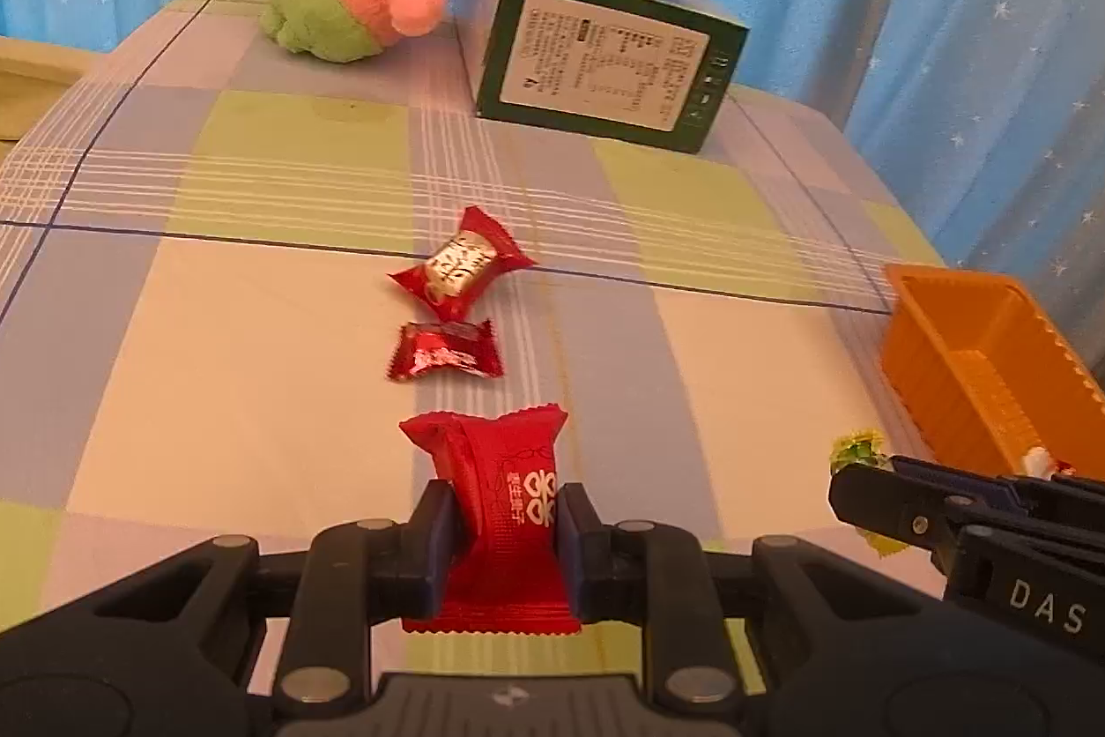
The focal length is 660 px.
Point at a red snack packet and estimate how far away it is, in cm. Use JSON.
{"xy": [504, 484], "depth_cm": 15.1}
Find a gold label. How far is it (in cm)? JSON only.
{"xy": [459, 264], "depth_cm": 33.5}
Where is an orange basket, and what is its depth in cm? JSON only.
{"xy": [993, 379], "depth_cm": 44.5}
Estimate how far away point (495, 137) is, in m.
0.484
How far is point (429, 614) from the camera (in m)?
0.097
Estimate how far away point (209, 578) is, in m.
0.081
